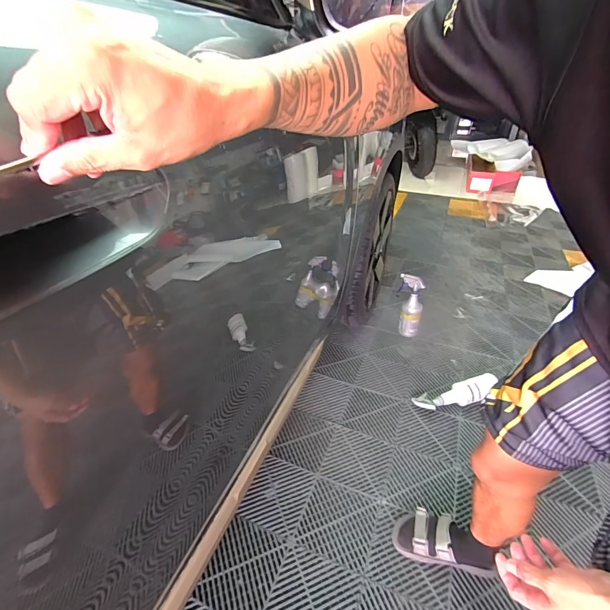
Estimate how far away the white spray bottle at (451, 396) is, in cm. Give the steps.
Edge pixels: (415, 405), (498, 380)
Actual size ≈ 33.4 cm
Size in the image = √((498 - 415)² + (405 - 380)²) = 87 px
Focal length ≈ 350 px
Depth = focal length · actual size / size in the image = 350 · 33.4 / 87 = 134.4 cm
